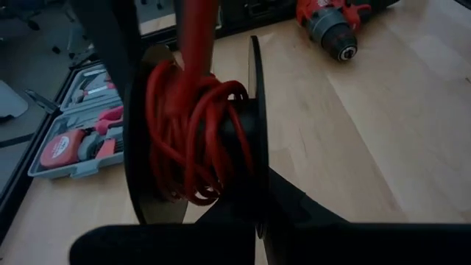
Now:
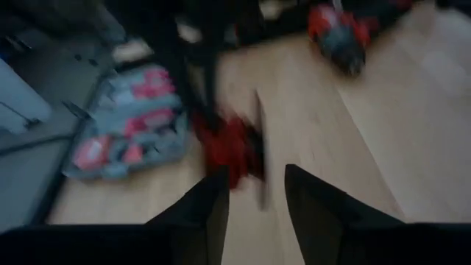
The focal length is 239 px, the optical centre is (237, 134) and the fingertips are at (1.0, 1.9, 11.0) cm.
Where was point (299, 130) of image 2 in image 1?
[288, 120]
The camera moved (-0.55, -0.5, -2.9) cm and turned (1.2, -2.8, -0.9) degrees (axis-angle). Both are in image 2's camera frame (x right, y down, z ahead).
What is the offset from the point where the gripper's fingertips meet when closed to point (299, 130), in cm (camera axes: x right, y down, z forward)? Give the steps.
Match in image 1: (288, 120)
Lens distortion: small
With the camera's turn undone = (288, 120) rotated by (-1.2, 2.8, 0.9) degrees = (300, 126)
Shift in y = 126 - 130 = -4 px, too small to triangulate
Estimated depth ≈ 34.8 cm
Right of the camera = (x - centre x) × depth / focal length = (299 - 237) × 34.8 / 239 = 9.0 cm
Down from the camera = (y - centre y) × depth / focal length = (130 - 134) × 34.8 / 239 = -0.6 cm
From the fingertips = (right, down, depth) - fingertips = (9.0, -0.6, 34.8) - (1.0, 1.9, 11.0) = (8.0, -2.5, 23.8) cm
If I closed now, would that point be between the fingertips? no
